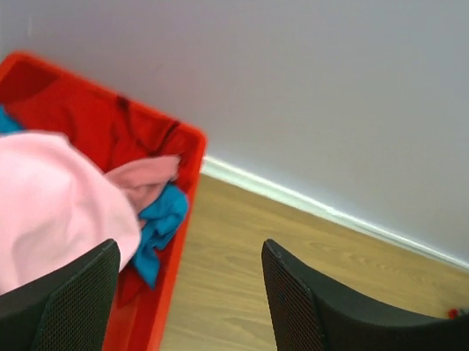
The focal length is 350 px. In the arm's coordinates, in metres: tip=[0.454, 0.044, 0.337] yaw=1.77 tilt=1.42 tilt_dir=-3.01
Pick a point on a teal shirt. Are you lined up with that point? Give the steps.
Teal shirt: pixel (161, 222)
Going straight down, the gripper lands at: (85, 347)
Gap right in the image ≈ 0.054 m
Gap up in the image ≈ 0.132 m
Image right, in the arm's axes = (cos(yaw), sin(yaw)) = (cos(1.77), sin(1.77)) = (-0.198, 0.980)
Image up, in the arm's axes = (-sin(yaw), cos(yaw)) = (-0.980, -0.198)
Move = gap right × image right + gap up × image up = 0.054 × (-0.198, 0.980) + 0.132 × (-0.980, -0.198) = (-0.140, 0.027) m
Goal = tip + move = (0.454, 0.044) + (-0.140, 0.027) = (0.314, 0.071) m
Length of the move = √((-0.140)² + 0.027²) = 0.143 m
Lined up (within 0.02 m)? 0.143 ≥ 0.02, so no
